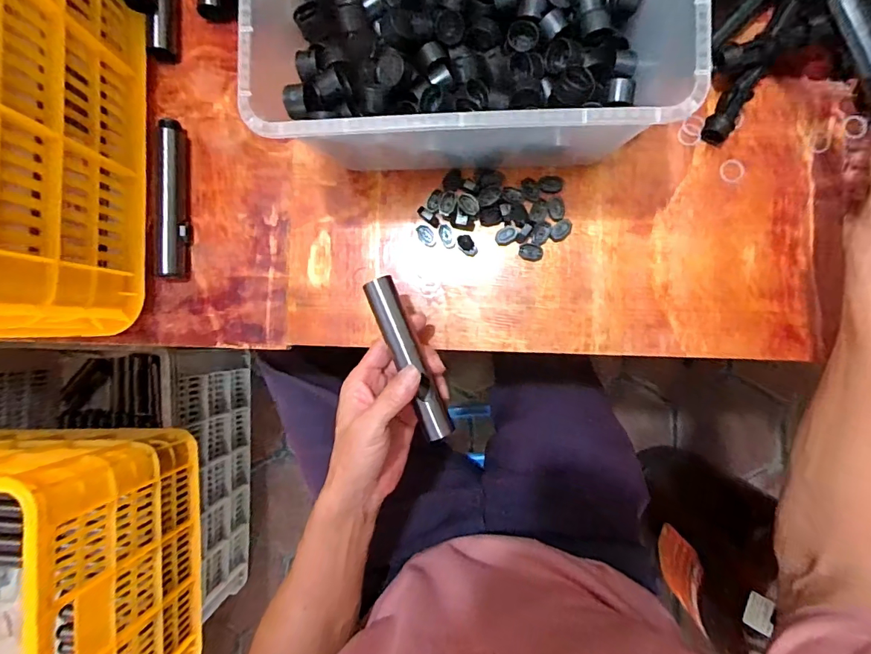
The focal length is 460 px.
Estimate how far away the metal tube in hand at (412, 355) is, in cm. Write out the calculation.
Edges: (375, 278), (443, 440)
Real size ≈ 14.7 cm
Apparent size = √((443 - 375)² + (440 - 278)²) = 176 px
Depth = focal length · real size / apparent size = 460 · 14.7 / 176 = 38.4 cm
